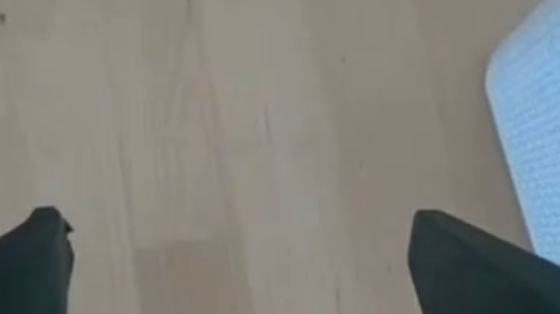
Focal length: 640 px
Need depth of the spot at pixel (333, 20) from the camera. In m, please. Digits only.
0.287
Does the spot at pixel (421, 238) appear deeper in the image than the spot at pixel (107, 69)? True or false?
false
which one closer to camera, the spot at pixel (325, 159) or the spot at pixel (6, 248)?
spot at pixel (6, 248)
need distance the spot at pixel (105, 140) to the spot at pixel (6, 248)
In m, please. Digits only.
0.194
